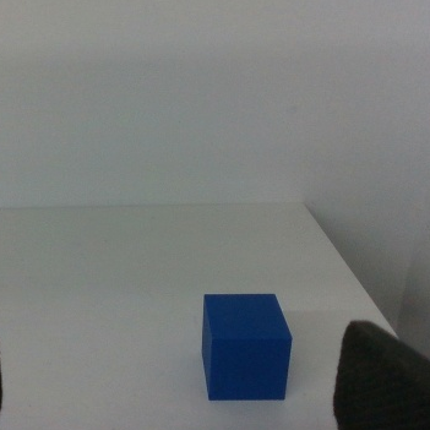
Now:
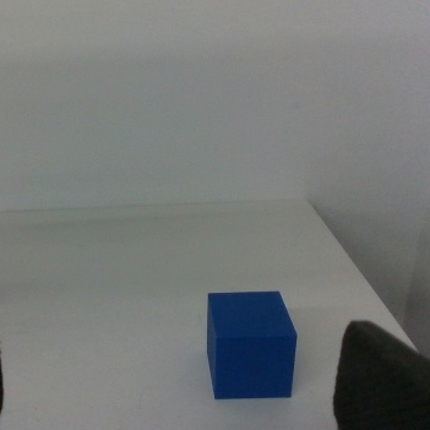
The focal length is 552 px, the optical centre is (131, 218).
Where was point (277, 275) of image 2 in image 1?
[273, 277]
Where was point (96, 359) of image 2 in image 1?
[90, 358]
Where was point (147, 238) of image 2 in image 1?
[144, 238]
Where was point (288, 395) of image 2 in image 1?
[282, 397]
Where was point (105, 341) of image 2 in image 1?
[100, 340]
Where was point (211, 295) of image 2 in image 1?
[207, 297]
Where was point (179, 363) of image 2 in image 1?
[174, 363]
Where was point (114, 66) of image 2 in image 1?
[114, 65]
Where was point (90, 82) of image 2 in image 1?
[89, 81]
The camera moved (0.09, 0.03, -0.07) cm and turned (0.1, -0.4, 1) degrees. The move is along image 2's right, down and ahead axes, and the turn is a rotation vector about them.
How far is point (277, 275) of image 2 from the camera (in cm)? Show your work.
In image 1: (273, 277)
Lens distortion: small
With the camera's turn undone = (273, 277) rotated by (-0.1, 0.4, -1) degrees = (278, 276)
Shift in x = 278 − 277 = 1 px, too small to triangulate
Depth by eye ≈ 50.8 cm
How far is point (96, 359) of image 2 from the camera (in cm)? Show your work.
In image 1: (90, 358)
Lens distortion: small
With the camera's turn undone = (90, 358) rotated by (-0.1, 0.4, -1) degrees = (96, 360)
Shift in y = 360 − 359 = 1 px, too small to triangulate
Depth by eye ≈ 40.6 cm
